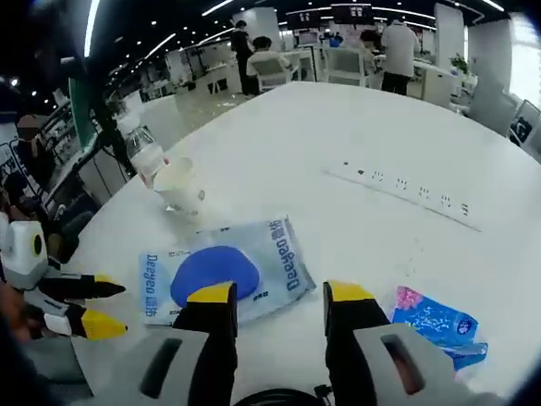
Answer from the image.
The photo places pixel (317, 136) at a depth of 397 mm.
Of pixel (211, 62) and pixel (342, 294), the lower depth value goes to pixel (342, 294).
Seen from the camera, pixel (426, 294) lies at a depth of 144 mm.
The distance between the lens and pixel (399, 79) is 1604 mm.
Comparing pixel (165, 208) with pixel (253, 367), the nearer to the camera is pixel (253, 367).
